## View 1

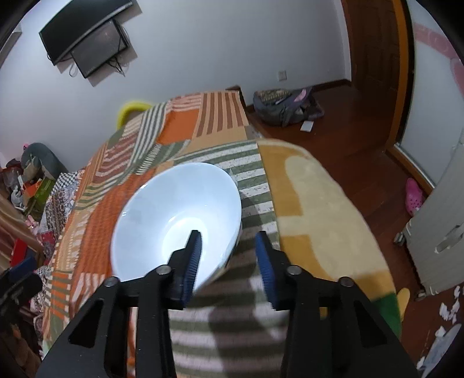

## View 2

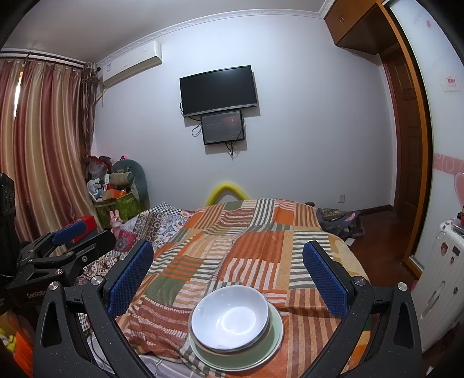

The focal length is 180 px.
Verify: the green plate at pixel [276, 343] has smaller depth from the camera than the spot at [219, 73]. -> yes
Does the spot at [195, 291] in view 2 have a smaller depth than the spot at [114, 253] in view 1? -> no
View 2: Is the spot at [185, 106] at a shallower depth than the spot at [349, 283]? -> no
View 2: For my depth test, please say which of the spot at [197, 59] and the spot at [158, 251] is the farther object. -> the spot at [197, 59]
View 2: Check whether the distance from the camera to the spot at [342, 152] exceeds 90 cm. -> yes
